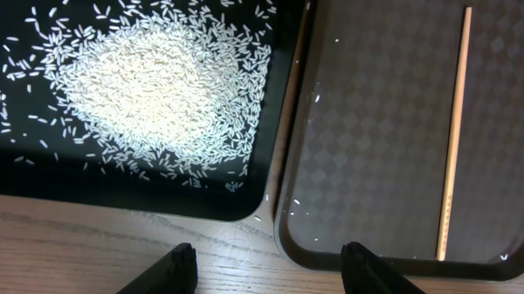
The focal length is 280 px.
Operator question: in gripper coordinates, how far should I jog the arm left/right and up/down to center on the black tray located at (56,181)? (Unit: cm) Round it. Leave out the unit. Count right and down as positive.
-16, 4

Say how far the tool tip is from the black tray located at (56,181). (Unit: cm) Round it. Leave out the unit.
20

